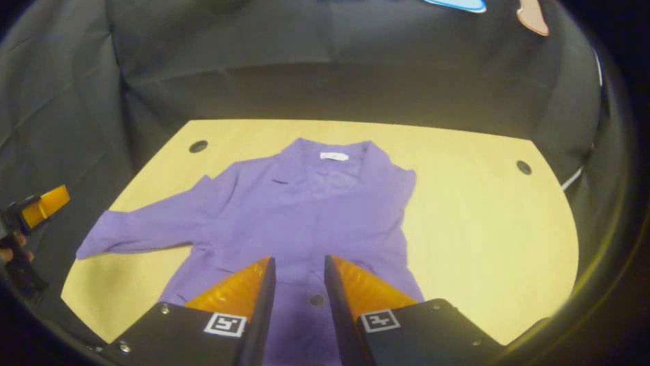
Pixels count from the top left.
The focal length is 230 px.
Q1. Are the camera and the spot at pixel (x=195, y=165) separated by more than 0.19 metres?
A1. Yes

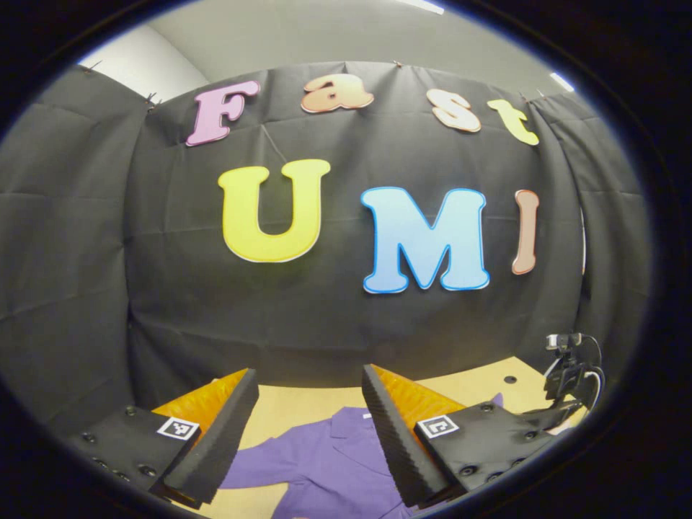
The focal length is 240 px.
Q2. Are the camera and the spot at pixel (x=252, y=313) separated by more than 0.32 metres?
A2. Yes

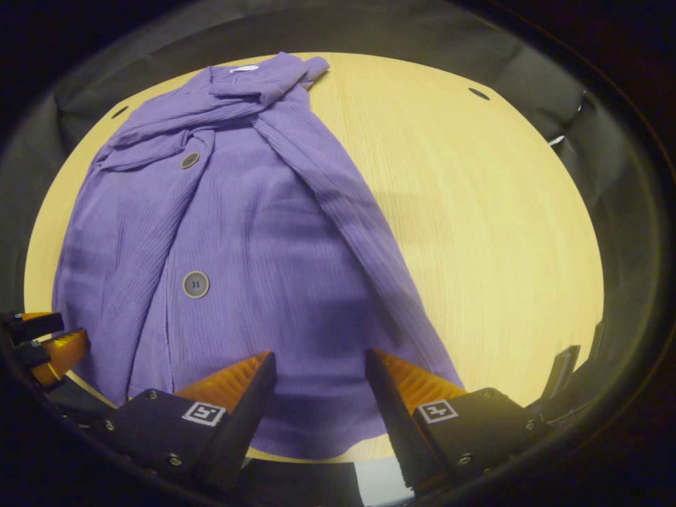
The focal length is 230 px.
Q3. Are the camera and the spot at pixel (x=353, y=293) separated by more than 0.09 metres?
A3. Yes

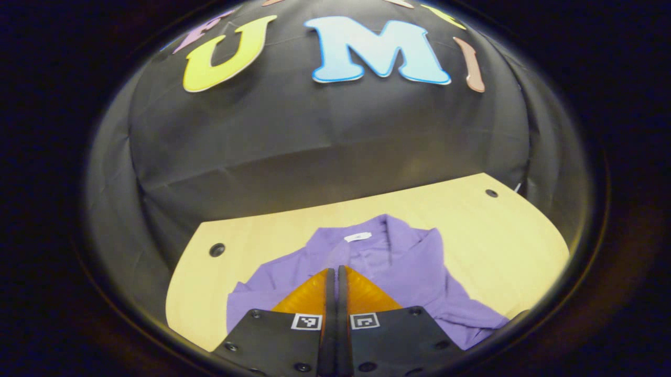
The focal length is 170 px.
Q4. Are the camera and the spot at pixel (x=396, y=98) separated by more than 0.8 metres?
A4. No

